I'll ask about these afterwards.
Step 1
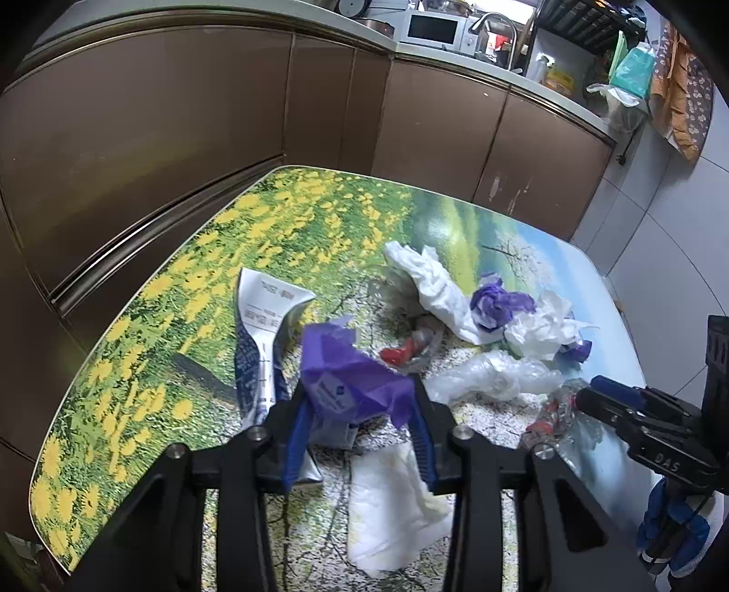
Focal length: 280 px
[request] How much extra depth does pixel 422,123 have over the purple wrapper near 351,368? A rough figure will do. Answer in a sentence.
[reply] Pixel 422,123 is farther by 790mm.
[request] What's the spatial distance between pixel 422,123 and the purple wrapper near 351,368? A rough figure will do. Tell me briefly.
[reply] Somewhere around 1098mm.
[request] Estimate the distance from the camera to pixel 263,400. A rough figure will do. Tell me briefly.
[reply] Looks like 129mm.
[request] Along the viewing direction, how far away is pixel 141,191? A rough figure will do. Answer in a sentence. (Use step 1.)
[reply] It's roughly 292mm from the lens.
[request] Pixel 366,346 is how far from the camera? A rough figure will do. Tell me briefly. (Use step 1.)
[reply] About 202mm.
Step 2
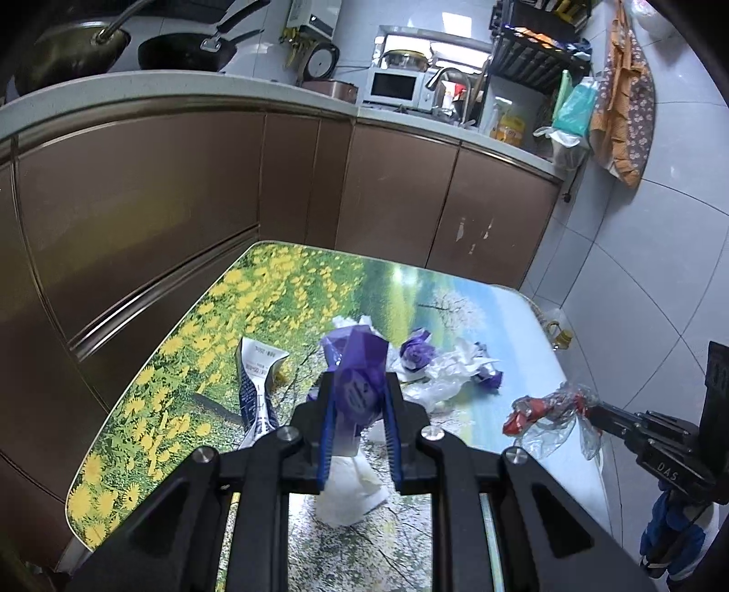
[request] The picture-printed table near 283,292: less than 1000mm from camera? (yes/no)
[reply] yes
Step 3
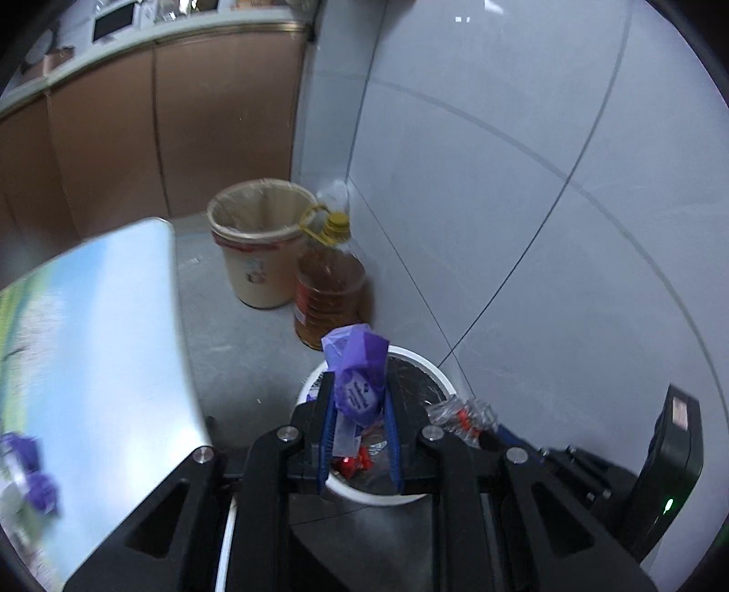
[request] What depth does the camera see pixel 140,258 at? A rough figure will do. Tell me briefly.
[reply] 211mm, roughly.
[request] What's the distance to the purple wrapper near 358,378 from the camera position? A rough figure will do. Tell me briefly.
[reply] 103mm from the camera.
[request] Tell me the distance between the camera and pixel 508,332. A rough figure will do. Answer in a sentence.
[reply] I'd estimate 304mm.
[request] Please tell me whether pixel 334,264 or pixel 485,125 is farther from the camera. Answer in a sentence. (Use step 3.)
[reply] It would be pixel 334,264.
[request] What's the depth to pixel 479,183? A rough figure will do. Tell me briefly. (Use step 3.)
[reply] Close to 311mm.
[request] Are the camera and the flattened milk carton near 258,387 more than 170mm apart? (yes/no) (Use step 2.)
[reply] yes
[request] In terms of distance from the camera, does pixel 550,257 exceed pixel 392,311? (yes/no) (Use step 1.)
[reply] yes
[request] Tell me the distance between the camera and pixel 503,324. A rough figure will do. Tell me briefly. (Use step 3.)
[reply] 312mm, roughly.
